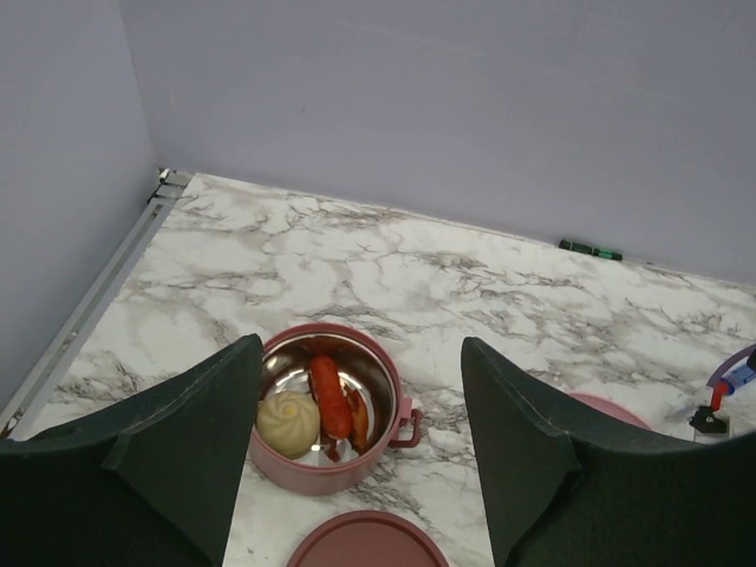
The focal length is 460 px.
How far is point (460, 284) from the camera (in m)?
0.62
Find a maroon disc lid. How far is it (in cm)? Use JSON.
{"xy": [366, 538], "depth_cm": 39.4}
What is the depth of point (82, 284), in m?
0.54
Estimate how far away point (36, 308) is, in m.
0.47
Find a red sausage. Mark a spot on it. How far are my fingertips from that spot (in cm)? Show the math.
Where the fingertips would meet: at (361, 347), depth ≈ 14.9 cm
Red sausage: at (326, 384), depth ≈ 45.1 cm
Forward = object depth - fingertip depth = 45.1 - 14.9 = 30.2 cm
Right of the fingertips ≈ -4.7 cm
Down from the fingertips ≈ 7.4 cm
Straight-line distance = √(forward² + right² + down²) = √(30.2² + (-4.7)² + 7.4²) = 31.4 cm
